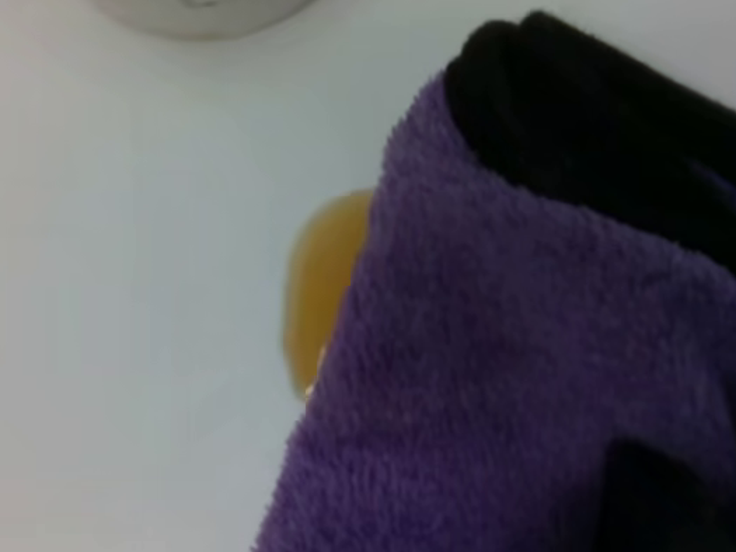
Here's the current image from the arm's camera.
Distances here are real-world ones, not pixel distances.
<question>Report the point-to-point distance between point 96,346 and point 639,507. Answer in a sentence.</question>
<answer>The distance of point 96,346 from point 639,507 is about 9.0 cm.</answer>
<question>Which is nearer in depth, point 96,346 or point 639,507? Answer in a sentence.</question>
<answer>Of point 96,346 and point 639,507, the one in front from the camera's view is point 639,507.</answer>
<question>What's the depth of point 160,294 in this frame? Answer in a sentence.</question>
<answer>The range from the camera to point 160,294 is 14.5 cm.</answer>
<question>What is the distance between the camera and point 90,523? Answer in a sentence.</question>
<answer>The camera is separated from point 90,523 by 14.1 cm.</answer>
